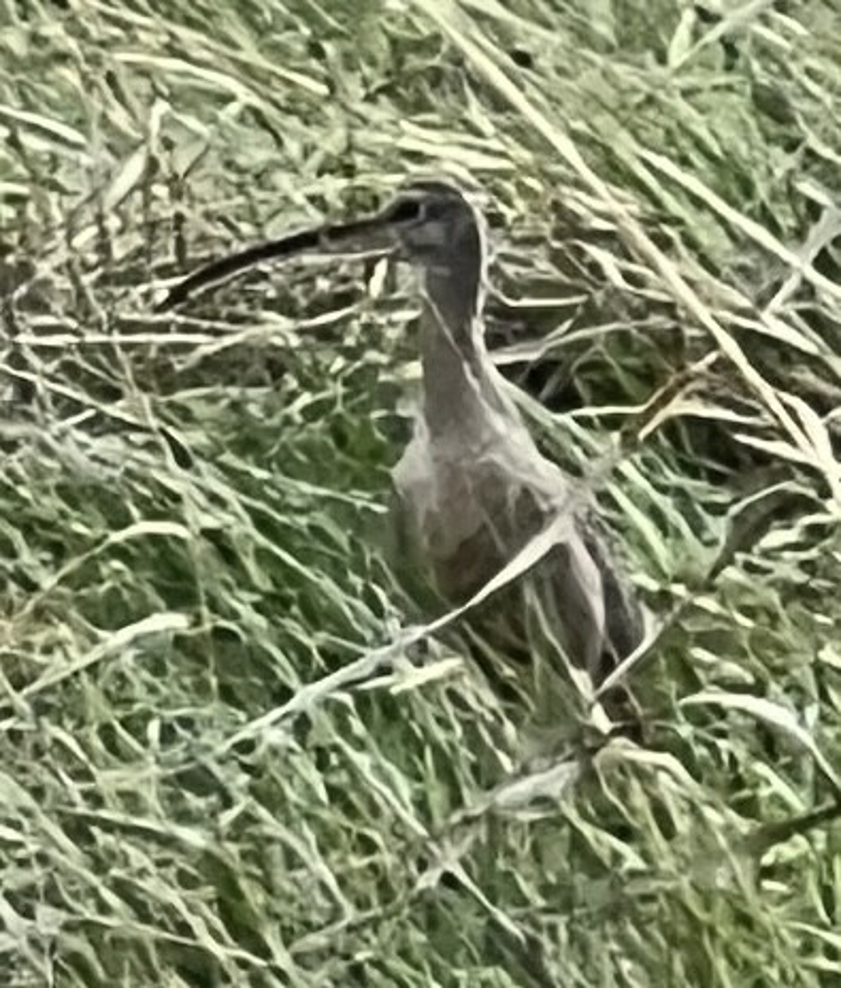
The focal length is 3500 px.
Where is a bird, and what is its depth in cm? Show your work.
Position in the image: (473, 448)
Edges: (367, 218), (597, 686)
Apparent span = sqrt((597 - 367)^2 + (686 - 218)^2) = 521 px
Actual span ≈ 27.0 cm
Depth = focal length * actual span / apparent span = 3500 * 27.0 / 521 = 181.4 cm
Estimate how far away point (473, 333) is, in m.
1.81
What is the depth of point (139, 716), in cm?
182.8
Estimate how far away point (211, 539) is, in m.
1.85
